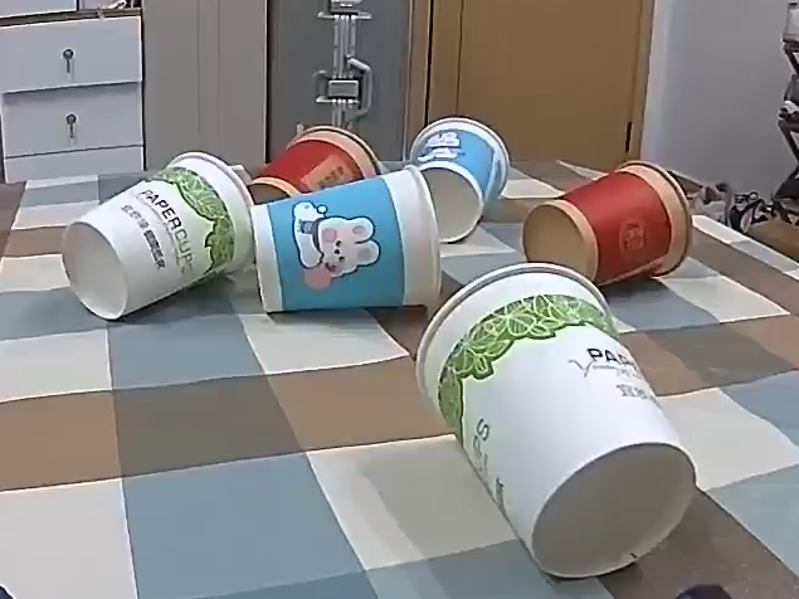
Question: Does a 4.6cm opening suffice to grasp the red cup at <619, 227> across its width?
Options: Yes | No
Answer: No

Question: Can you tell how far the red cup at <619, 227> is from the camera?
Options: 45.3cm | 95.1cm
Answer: 45.3cm

